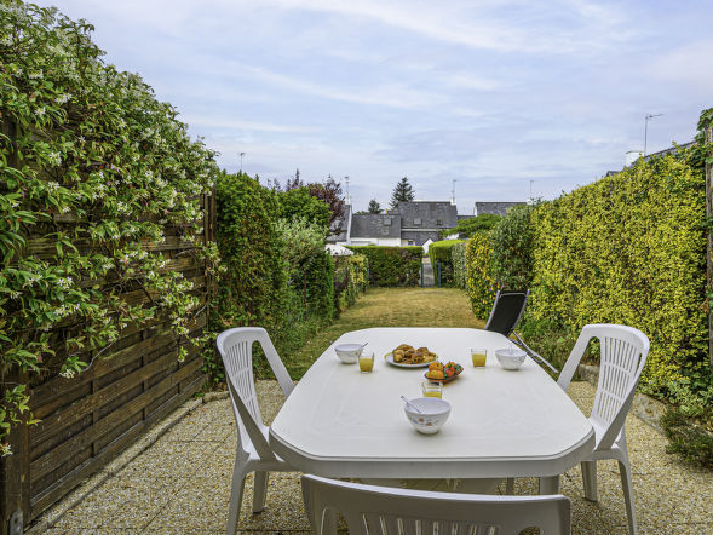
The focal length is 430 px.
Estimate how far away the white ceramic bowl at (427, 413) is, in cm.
150.1
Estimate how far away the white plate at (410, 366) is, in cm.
232.5
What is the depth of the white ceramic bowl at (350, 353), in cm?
241.4
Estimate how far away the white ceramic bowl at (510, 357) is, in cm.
228.3
